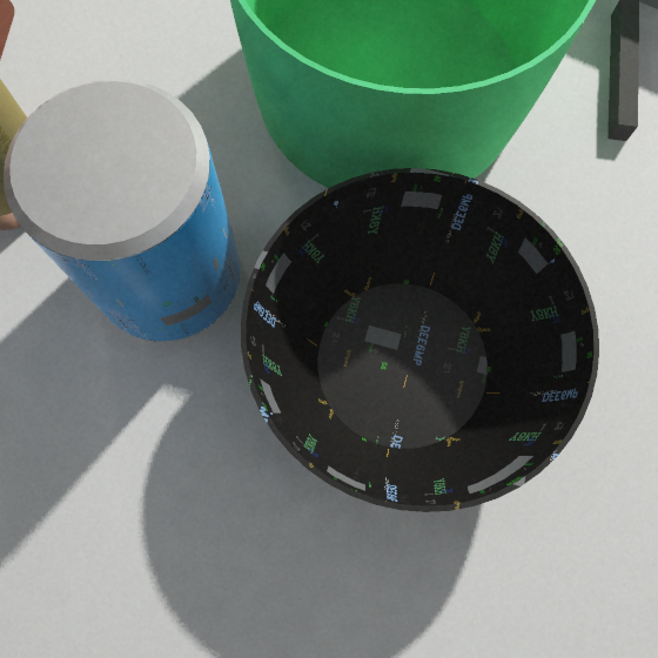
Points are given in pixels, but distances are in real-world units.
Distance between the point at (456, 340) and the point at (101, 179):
182 mm
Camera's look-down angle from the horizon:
73°
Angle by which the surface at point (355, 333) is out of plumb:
90°
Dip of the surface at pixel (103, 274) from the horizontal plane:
90°
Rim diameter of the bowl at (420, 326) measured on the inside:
140 mm
